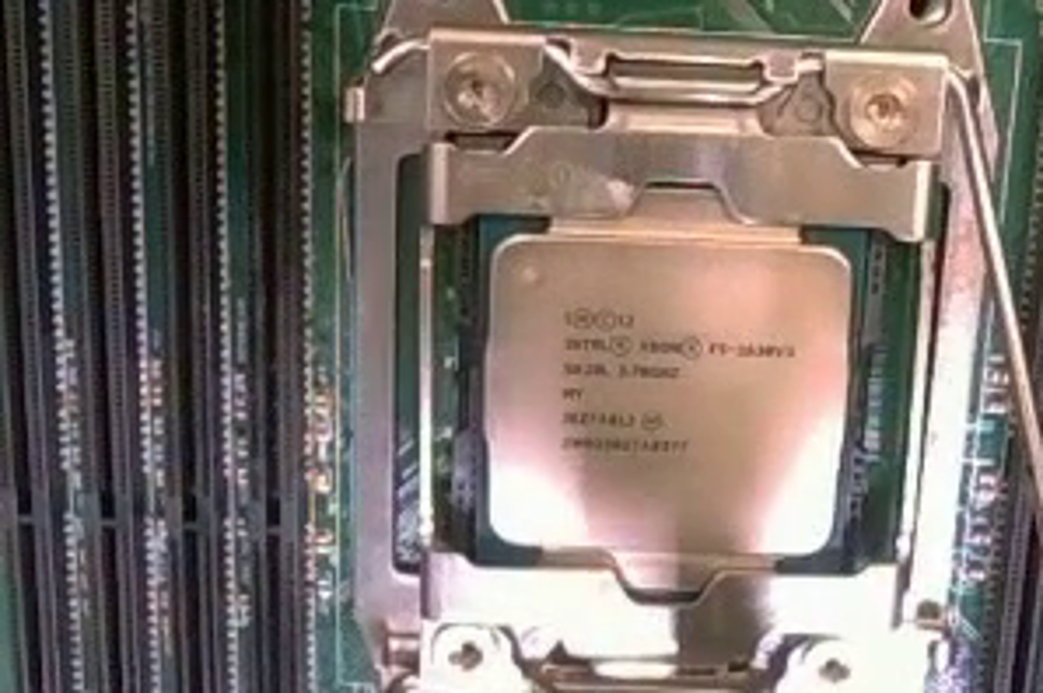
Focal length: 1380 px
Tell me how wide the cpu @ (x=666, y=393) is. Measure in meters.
0.043

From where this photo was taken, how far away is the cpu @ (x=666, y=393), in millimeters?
165

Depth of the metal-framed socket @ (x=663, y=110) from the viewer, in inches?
6.3

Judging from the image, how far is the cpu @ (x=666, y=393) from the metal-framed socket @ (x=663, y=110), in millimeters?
33

